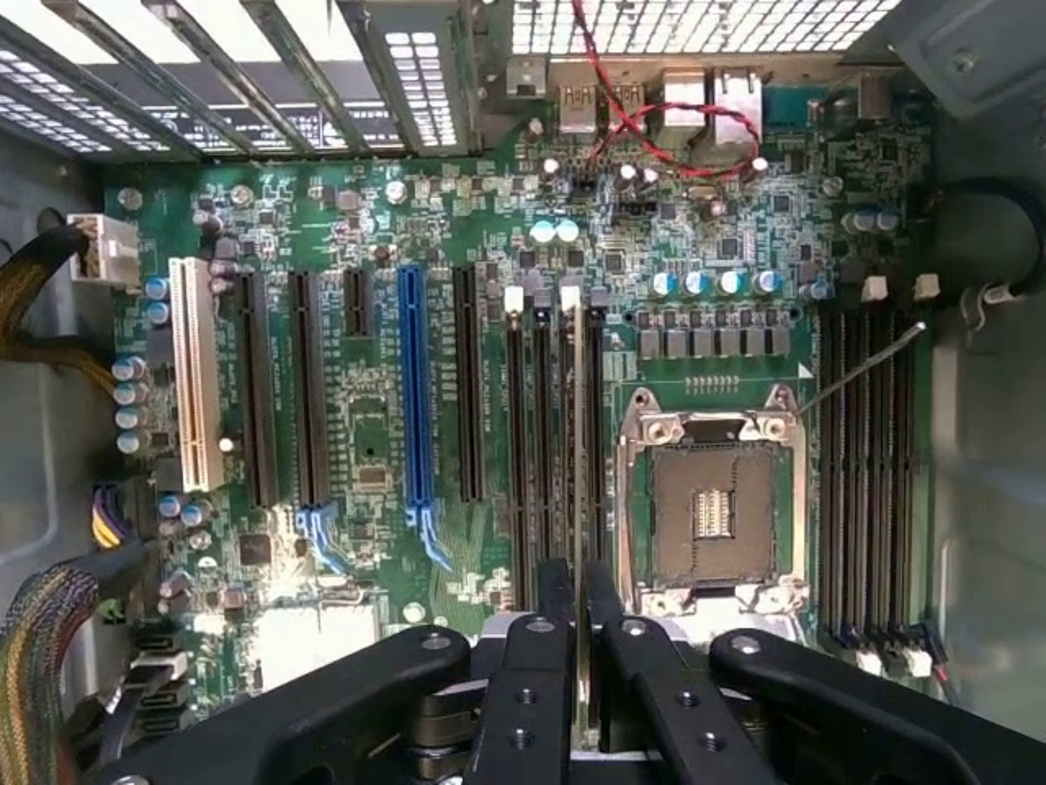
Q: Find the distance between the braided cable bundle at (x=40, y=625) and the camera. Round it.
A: That's 17 centimetres.
